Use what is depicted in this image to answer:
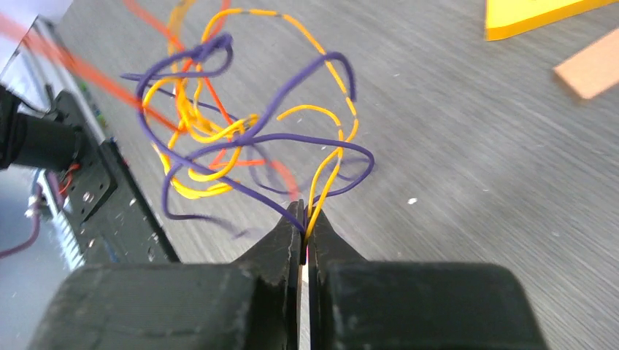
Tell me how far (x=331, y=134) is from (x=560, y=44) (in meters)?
0.160

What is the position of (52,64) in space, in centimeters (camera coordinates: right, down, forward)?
(-39.8, -17.2, 48.1)

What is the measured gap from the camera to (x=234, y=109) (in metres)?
0.304

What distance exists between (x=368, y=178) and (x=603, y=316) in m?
0.150

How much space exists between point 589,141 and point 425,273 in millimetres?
211

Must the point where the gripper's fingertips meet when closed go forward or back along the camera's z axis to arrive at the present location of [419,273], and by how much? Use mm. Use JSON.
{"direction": "back", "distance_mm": 116}

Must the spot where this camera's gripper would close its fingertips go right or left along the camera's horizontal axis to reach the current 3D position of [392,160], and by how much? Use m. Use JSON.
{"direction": "right", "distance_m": 0.062}

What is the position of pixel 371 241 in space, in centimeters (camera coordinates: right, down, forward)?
(4.3, 4.7, 22.5)

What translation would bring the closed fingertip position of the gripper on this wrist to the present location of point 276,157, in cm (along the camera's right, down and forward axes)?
(-2.7, -3.3, 12.4)

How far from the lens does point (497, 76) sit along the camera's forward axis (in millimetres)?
208

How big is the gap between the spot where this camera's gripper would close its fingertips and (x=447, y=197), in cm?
11.0

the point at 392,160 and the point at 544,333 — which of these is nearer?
the point at 544,333

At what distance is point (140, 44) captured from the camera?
0.393 metres

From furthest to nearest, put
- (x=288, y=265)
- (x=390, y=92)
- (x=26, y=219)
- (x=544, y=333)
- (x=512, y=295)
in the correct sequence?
(x=26, y=219)
(x=390, y=92)
(x=544, y=333)
(x=288, y=265)
(x=512, y=295)

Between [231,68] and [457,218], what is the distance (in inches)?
9.77

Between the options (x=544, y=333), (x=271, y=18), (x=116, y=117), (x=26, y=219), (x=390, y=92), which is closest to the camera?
(x=544, y=333)

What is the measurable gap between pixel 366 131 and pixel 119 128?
0.309 meters

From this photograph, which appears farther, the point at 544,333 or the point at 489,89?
the point at 489,89

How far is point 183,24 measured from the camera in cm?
36.2

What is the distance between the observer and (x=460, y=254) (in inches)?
7.84

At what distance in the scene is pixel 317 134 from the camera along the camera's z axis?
10.22 inches

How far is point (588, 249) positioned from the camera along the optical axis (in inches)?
6.79

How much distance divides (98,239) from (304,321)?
337 millimetres

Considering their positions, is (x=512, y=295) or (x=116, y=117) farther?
(x=116, y=117)

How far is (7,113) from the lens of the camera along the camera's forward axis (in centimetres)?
31.8

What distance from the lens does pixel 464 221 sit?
20.2cm

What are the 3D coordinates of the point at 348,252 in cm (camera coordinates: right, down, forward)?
(1.1, 2.2, 8.9)
